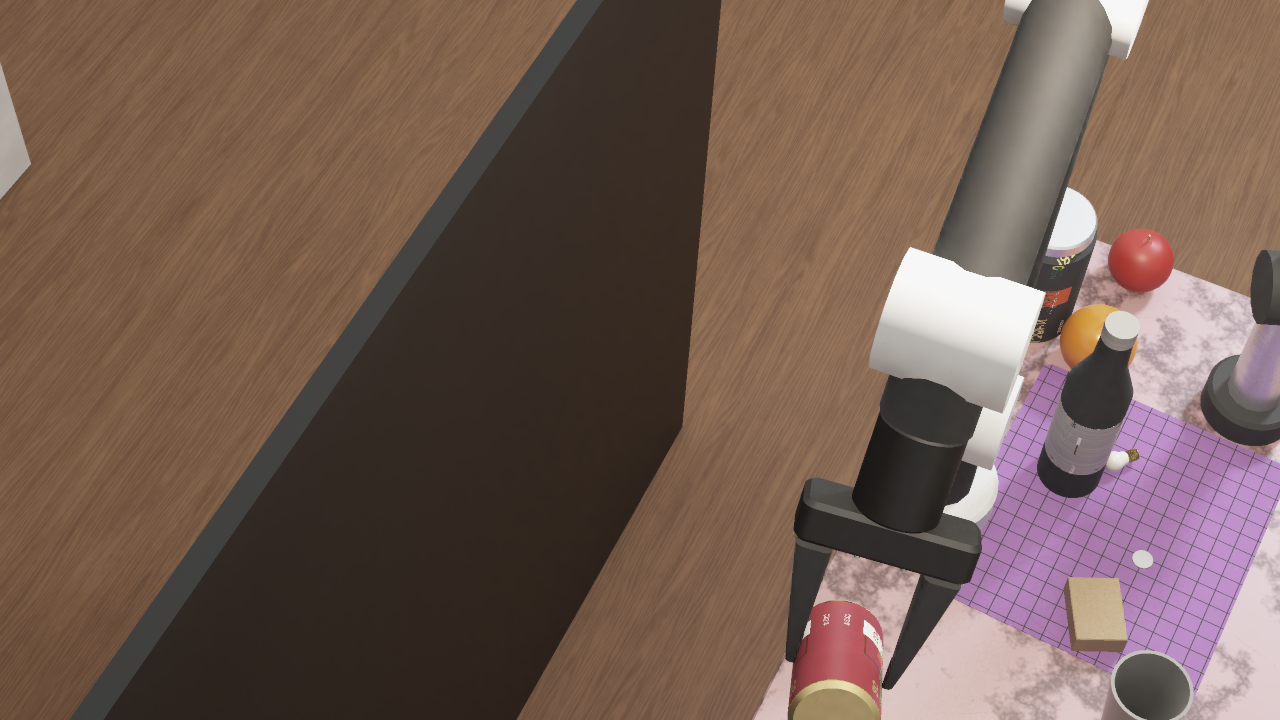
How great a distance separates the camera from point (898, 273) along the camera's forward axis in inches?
55.38

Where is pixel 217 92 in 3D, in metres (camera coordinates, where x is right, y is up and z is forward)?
(-0.620, 0.393, 3.113)

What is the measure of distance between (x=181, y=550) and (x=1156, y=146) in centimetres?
151.4

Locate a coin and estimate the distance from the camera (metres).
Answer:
(1142, 559), 1.941 metres

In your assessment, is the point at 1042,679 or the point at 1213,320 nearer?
the point at 1042,679

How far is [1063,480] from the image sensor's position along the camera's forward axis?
1960mm

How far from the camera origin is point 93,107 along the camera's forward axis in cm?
308.7

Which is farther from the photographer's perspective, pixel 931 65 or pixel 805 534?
pixel 931 65

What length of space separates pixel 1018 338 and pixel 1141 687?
0.548m

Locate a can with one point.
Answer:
(838, 665)

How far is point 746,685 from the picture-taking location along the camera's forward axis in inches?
101.58

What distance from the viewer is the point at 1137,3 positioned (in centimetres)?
150.9

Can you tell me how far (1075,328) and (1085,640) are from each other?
318mm

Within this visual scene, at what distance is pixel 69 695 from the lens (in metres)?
2.541

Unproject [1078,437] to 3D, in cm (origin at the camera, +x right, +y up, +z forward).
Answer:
(39.3, -6.9, 190.2)

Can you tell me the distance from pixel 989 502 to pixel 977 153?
0.540m

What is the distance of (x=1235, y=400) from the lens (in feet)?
6.582

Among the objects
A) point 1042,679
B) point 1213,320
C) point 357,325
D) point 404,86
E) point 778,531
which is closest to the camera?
point 357,325

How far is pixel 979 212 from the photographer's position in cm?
143.9
